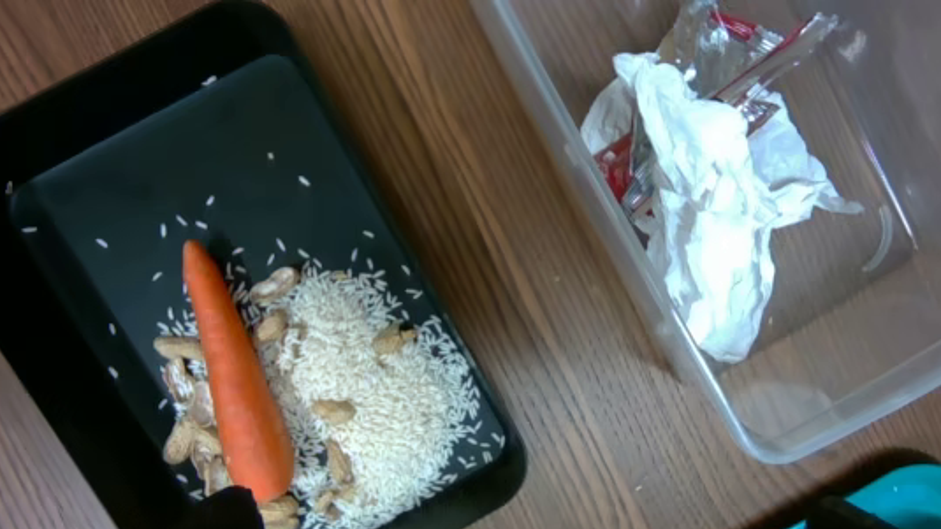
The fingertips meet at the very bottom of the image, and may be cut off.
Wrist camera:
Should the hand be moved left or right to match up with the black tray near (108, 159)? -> left
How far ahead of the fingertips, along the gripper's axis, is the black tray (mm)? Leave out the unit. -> 227
